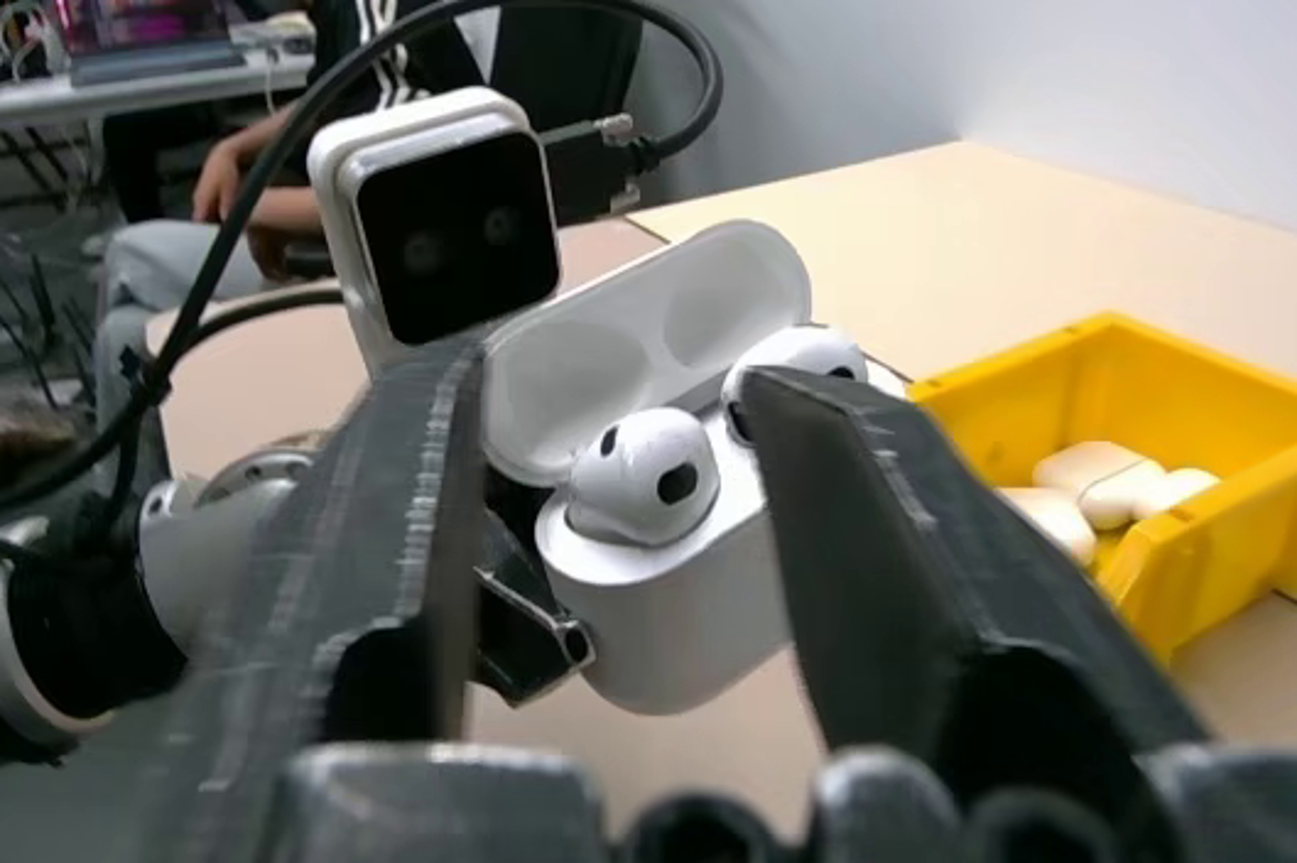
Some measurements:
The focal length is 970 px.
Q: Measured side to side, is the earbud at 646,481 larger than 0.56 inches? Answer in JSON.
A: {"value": true}
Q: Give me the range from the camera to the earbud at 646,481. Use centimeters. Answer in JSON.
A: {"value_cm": 16.4}
